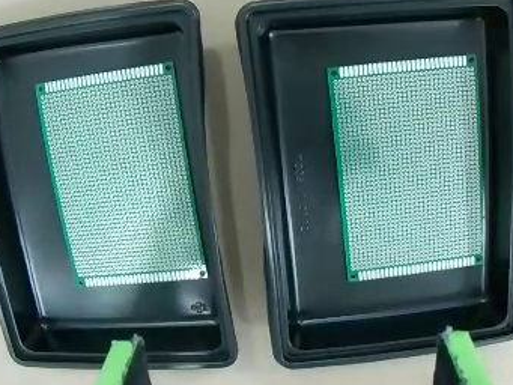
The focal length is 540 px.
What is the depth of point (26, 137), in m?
0.276
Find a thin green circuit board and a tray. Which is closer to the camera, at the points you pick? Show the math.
Thin green circuit board: at (406, 128), depth ≈ 27.8 cm
Tray: at (327, 319), depth ≈ 30.6 cm
Compare the depths: 27.8 < 30.6
Answer: thin green circuit board
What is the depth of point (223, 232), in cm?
29.6
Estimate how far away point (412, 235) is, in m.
0.295
